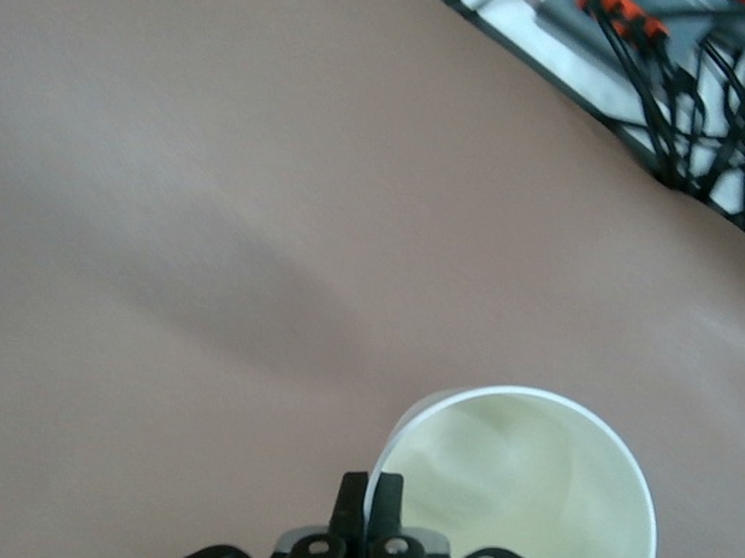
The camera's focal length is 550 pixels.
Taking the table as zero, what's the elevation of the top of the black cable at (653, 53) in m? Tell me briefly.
Its top is 0.031 m up.
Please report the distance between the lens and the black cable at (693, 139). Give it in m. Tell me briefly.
The depth is 0.368 m.
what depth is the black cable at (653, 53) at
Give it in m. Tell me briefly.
The depth is 0.333 m.
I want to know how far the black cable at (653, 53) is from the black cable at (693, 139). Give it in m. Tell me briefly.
My estimate is 0.069 m.
